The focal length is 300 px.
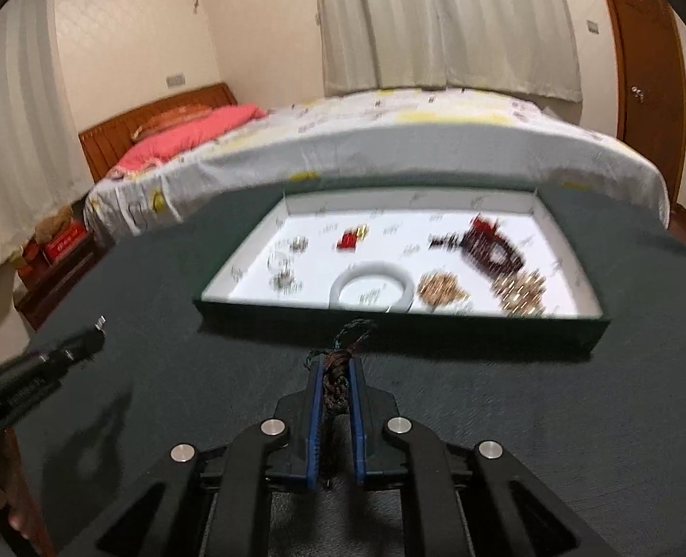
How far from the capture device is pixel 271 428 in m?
0.07

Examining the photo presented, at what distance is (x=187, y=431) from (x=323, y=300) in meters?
0.15

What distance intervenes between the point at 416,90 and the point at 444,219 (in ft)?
5.50

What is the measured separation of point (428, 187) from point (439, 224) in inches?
2.03

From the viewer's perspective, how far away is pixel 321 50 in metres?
1.58

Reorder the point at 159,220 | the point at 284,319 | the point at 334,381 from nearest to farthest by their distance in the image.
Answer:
the point at 334,381
the point at 284,319
the point at 159,220

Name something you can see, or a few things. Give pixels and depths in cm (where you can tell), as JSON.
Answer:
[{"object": "shallow green box", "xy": [429, 329], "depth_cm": 18.1}, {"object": "white bangle", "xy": [374, 286]}, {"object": "dark braided cord", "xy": [338, 382]}]

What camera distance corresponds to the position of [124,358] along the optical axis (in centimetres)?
23.4

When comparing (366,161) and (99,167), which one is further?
(99,167)

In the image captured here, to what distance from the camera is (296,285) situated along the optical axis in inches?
10.73

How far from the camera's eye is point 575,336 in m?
0.15

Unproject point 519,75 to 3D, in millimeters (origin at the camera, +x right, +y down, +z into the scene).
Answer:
(1051, -1229, 1201)

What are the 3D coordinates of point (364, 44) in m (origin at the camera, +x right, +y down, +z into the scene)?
(0.148, -1.497, 1.438)

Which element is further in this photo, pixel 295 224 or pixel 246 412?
pixel 295 224

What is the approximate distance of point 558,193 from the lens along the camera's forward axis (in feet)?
1.27

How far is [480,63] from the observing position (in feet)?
4.15

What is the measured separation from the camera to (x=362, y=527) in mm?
108

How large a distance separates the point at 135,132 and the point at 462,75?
6.340 feet
